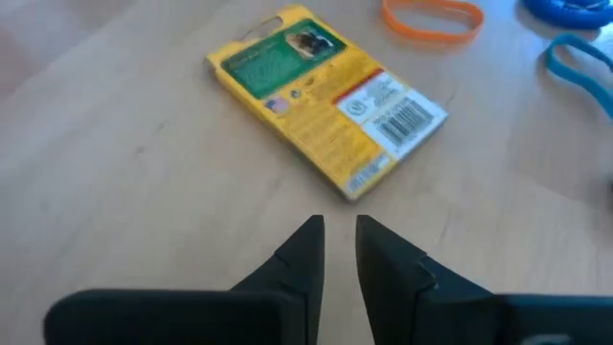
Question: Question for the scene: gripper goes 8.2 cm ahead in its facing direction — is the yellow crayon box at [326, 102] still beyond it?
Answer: No

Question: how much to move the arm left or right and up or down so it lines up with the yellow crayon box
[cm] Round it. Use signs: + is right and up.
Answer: [0, 4]

